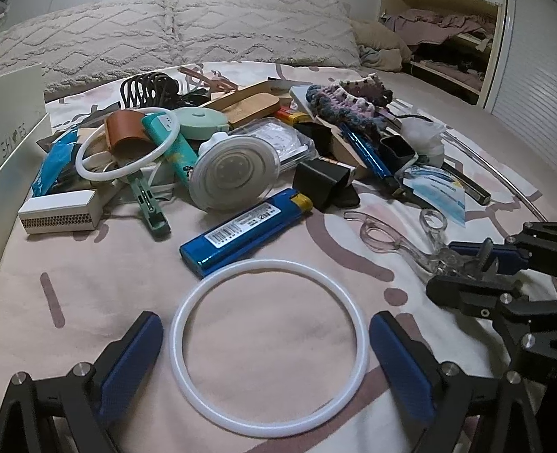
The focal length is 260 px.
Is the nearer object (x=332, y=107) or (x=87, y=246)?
(x=87, y=246)

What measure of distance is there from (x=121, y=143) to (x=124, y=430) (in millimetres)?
161

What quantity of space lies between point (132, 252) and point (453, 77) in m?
1.504

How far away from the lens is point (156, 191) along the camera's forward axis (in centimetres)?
15.1

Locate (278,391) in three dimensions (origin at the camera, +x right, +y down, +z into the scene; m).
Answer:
(0.001, 0.059, 0.079)

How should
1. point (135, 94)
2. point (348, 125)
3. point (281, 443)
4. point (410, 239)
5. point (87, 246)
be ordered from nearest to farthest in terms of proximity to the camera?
1. point (281, 443)
2. point (87, 246)
3. point (410, 239)
4. point (348, 125)
5. point (135, 94)

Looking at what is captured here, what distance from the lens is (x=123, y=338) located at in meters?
0.076

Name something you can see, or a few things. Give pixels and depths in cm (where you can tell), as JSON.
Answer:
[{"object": "round white disc", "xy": [230, 174], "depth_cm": 14.4}, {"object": "blue lighter", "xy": [245, 233], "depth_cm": 13.1}, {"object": "white ring", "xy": [270, 263]}, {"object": "matchbox-like white box", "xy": [59, 216], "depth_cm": 11.7}]

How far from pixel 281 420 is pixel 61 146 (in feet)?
0.722

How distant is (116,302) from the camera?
0.097m

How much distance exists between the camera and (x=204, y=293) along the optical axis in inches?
4.32

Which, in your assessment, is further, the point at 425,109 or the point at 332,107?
the point at 425,109

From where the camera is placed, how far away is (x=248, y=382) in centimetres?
8.1

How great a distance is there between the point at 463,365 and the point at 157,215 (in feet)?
0.576

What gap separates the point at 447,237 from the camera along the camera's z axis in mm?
153

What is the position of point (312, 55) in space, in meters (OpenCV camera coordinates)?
(0.118, -0.554, 0.706)

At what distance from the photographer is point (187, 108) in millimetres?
188

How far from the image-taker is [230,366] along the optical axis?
0.085 m
